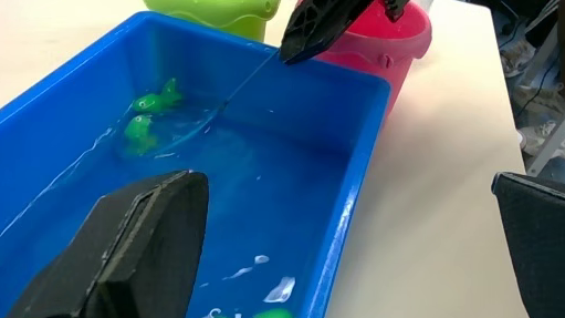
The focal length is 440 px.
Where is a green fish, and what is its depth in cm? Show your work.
Pixel: (154, 102)
Opposite edges: (141, 111), (176, 90)
Size in the image = √((176 - 141)² + (111 - 90)²) = 41 px
True size ≈ 3.2 cm
Distance from the camera = focal length · true size / size in the image = 440 · 3.2 / 41 = 34.3 cm
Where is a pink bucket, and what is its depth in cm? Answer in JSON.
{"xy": [380, 47], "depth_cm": 30.0}
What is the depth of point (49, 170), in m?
0.26
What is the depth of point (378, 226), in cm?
30.9
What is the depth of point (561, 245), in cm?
7.4
